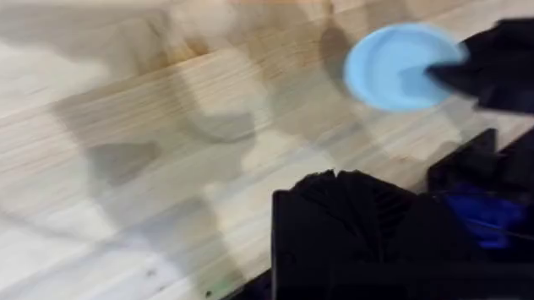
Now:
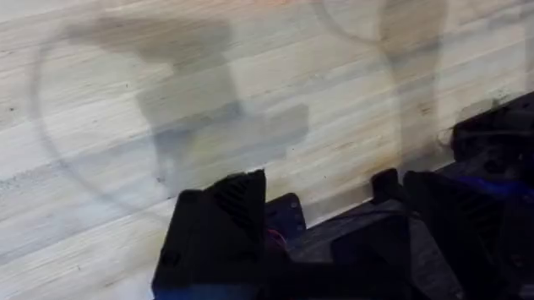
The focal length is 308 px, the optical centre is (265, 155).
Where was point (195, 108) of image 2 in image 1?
[186, 193]
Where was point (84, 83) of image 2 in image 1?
[59, 186]
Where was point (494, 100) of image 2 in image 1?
[458, 142]
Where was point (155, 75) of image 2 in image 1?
[142, 166]
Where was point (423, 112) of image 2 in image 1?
[401, 161]
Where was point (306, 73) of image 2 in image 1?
[296, 142]
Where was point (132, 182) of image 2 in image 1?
[118, 283]
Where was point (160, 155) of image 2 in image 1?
[150, 246]
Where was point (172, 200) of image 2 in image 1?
[164, 292]
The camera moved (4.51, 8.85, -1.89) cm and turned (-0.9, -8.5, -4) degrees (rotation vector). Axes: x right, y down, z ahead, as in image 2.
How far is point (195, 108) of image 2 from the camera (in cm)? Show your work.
In image 1: (186, 193)
Lens distortion: small
Corrected for the turn = (186, 193) rotated by (0.9, 8.5, 4) degrees = (231, 183)
Shift in y = 183 - 108 = 75 px
Pixels from centre = 183 - 155 = 28 px
Depth = (focal length * move down - pixels from centre * move ahead) / shift = (308 * 8.85 - 28 * (-1.89)) / 75 = (2725.8 - (-52.92)) / 75 = 2778.72 / 75 = 37.0 cm
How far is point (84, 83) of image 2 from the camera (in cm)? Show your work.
In image 1: (59, 186)
Lens distortion: small
Corrected for the turn = (59, 186) rotated by (0.9, 8.5, 4) degrees = (118, 167)
Shift in y = 167 - 83 = 84 px
Pixels from centre = 167 - 155 = 12 px
Depth = (focal length * move down - pixels from centre * move ahead) / shift = (308 * 8.85 - 12 * (-1.89)) / 84 = (2725.8 - (-22.68)) / 84 = 2748.48 / 84 = 32.7 cm
